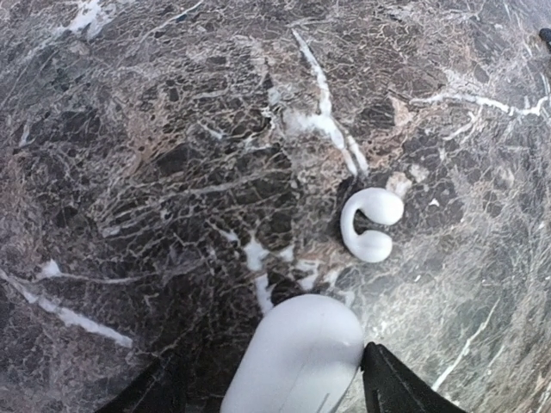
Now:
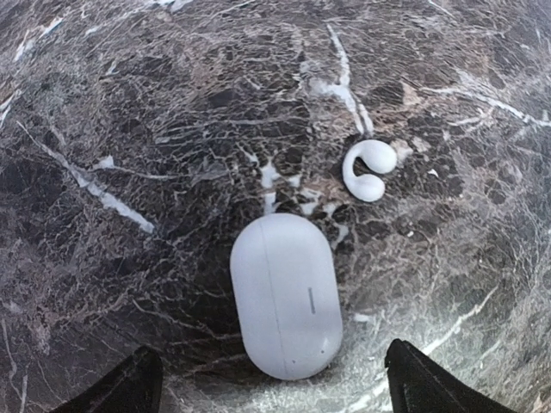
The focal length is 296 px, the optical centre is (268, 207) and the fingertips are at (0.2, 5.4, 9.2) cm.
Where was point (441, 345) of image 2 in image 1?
[453, 370]
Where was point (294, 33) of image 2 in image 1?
[253, 48]
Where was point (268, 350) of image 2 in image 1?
out of view
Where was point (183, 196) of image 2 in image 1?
[157, 299]
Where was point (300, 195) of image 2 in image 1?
[297, 270]
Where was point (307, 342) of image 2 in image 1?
out of view
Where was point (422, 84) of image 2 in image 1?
[411, 95]
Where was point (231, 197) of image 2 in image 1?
[215, 290]
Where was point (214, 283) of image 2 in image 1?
[219, 385]
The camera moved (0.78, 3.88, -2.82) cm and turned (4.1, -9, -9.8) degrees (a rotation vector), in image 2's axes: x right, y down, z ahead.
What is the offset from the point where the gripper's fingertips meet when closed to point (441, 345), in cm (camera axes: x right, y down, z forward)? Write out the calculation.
Same point in image 1: (453, 370)
Lens distortion: too large to triangulate
Depth by eye ≈ 12.4 cm
Right of the camera ≈ 9.0 cm
Down from the camera ≈ 7.1 cm
From the fingertips = (right, down, depth) − fingertips = (9.0, 7.1, 12.4) − (0.2, 5.4, 9.2) = (8.8, 1.7, 3.2) cm
Would closing now pinch that exact spot? no
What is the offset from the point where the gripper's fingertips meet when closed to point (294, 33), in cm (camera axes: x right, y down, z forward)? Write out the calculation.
Same point in image 1: (253, 48)
Lens distortion: too large to triangulate
Depth by eye ≈ 14.2 cm
Right of the camera ≈ 1.4 cm
Down from the camera ≈ -9.5 cm
From the fingertips = (right, down, depth) − fingertips = (1.4, -9.5, 14.2) − (0.2, 5.4, 9.2) = (1.2, -14.9, 5.0) cm
Would closing now pinch that exact spot? no
